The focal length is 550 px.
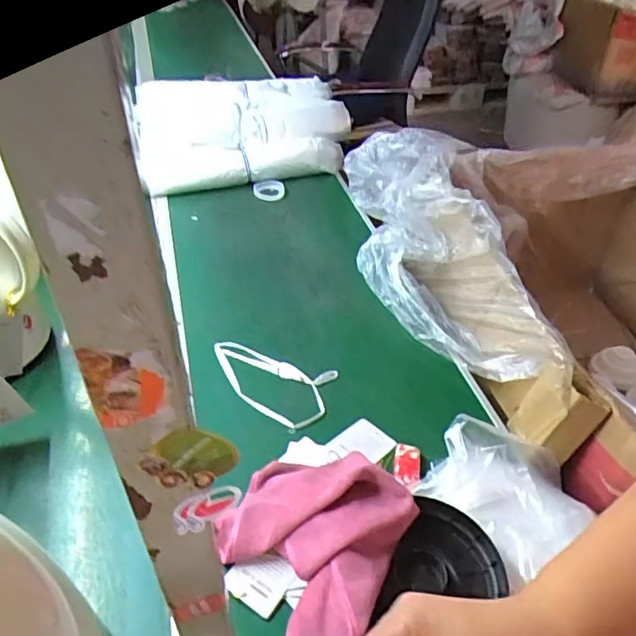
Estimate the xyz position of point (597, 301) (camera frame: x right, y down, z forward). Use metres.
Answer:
(0.612, -0.036, 1.207)

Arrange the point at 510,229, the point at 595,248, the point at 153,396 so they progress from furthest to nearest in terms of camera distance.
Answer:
the point at 595,248, the point at 510,229, the point at 153,396

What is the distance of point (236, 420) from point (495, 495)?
0.933 feet

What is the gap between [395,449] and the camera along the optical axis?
23.26 inches

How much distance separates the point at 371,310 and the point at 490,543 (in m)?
0.377

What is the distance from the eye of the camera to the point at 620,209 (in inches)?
42.29

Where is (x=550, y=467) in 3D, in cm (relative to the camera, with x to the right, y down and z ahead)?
(23.2, 14.9, 55.2)

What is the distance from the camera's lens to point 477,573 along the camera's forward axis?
48.8cm

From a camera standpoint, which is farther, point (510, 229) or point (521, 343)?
point (510, 229)

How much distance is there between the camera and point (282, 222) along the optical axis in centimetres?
100.1

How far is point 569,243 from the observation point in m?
1.143

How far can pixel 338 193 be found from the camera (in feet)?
3.467

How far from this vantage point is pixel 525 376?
2.125 ft

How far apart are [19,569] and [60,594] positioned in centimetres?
4.5

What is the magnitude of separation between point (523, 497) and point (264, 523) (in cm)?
24.9

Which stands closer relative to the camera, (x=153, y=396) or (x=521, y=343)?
(x=153, y=396)

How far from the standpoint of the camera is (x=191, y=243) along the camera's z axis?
897 mm

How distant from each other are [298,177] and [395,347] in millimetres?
504

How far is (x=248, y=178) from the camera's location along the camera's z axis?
1.059 metres

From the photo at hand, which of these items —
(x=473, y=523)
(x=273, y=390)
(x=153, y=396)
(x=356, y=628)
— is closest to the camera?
(x=153, y=396)

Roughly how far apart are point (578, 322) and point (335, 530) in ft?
2.875

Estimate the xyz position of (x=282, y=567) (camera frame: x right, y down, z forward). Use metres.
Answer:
(-0.031, 0.221, 0.488)

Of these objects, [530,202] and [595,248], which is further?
[595,248]
